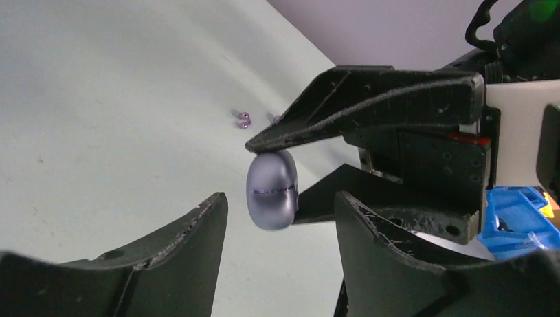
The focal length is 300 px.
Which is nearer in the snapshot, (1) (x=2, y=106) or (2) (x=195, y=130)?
(1) (x=2, y=106)

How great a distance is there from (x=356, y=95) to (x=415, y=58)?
655mm

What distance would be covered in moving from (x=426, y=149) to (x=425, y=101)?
4.1 cm

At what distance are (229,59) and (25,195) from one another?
14.93 inches

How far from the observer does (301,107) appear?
0.196m

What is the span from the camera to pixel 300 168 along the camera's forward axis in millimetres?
552

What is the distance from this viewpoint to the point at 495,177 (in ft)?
0.525

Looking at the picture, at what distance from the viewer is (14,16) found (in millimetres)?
389

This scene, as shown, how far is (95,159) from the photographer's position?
37.2cm

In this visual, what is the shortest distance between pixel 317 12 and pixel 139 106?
51.8 centimetres

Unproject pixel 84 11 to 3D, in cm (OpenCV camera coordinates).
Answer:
(-29.4, -22.1, 44.4)

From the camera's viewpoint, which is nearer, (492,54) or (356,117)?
(356,117)

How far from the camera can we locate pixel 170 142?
435 millimetres

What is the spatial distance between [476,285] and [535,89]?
5.42 inches

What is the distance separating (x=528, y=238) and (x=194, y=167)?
74.4cm

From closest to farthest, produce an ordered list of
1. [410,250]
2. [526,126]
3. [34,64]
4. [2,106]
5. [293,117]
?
[410,250]
[526,126]
[293,117]
[2,106]
[34,64]

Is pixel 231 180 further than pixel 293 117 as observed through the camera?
Yes

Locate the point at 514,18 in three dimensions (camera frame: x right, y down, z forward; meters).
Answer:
(0.140, -0.083, 0.174)

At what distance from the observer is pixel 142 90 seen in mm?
445

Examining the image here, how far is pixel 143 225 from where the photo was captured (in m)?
0.371

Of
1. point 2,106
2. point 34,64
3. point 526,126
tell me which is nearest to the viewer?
point 526,126

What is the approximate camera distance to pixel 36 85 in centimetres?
37.1

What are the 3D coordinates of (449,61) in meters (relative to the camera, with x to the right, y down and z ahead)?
(0.411, -0.234, 0.706)
